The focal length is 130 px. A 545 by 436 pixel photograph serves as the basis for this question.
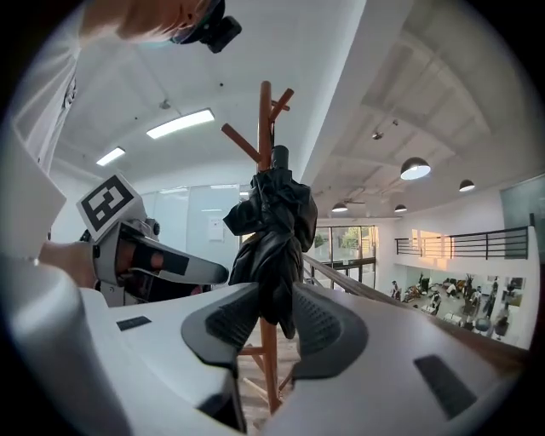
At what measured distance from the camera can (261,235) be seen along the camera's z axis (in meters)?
0.116

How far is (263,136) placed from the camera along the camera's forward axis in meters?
0.253

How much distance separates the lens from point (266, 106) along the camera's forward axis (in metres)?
0.270
